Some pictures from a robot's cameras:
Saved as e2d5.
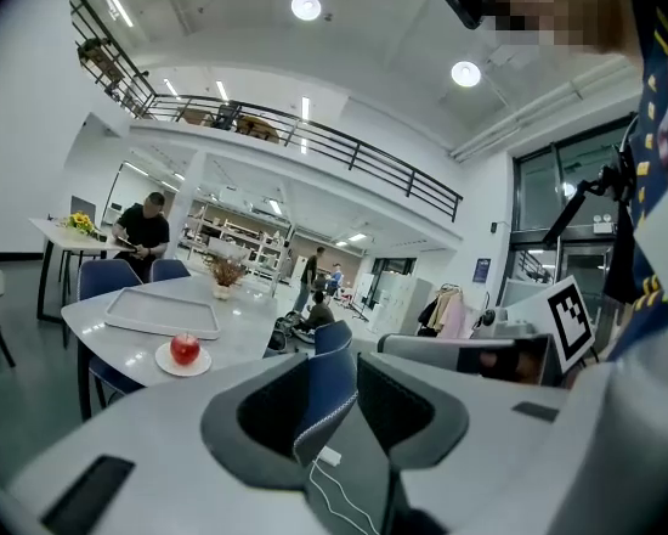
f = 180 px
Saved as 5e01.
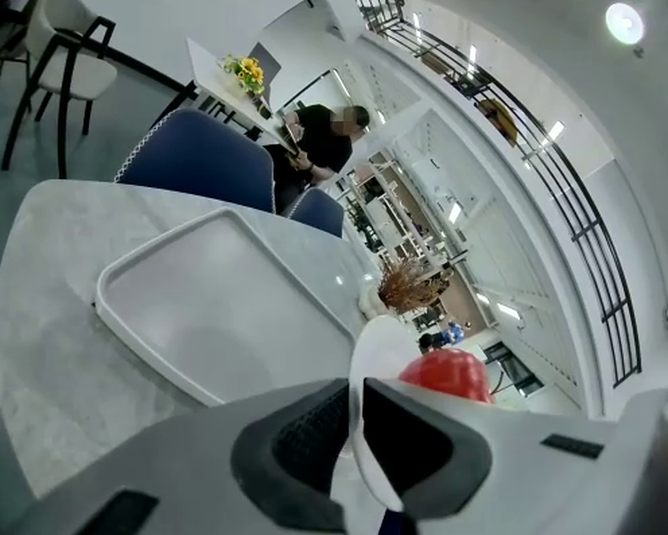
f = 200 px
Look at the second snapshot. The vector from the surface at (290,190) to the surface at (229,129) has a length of 1.1m.
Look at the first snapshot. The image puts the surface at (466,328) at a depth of 2.6m.
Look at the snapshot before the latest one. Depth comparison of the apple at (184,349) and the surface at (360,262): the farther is the surface at (360,262).
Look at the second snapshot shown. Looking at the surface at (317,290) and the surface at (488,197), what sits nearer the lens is the surface at (317,290).
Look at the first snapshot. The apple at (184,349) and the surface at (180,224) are 3.3m apart.
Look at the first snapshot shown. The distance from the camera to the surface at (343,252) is 6.6m.
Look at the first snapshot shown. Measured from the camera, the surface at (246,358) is 0.5m away.
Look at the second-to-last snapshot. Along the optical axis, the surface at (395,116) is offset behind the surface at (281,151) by 0.6m.
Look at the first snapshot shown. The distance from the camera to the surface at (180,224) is 2.5m.
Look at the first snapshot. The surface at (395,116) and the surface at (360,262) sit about 4.7m from each other.
